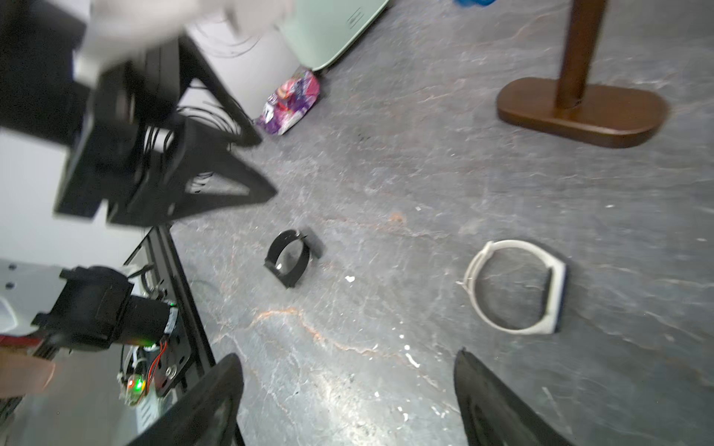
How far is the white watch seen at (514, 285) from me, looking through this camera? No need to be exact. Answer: 20 cm
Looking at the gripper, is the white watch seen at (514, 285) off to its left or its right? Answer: Right
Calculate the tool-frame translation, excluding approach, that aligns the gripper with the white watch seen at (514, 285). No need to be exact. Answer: 13 cm right, 4 cm down
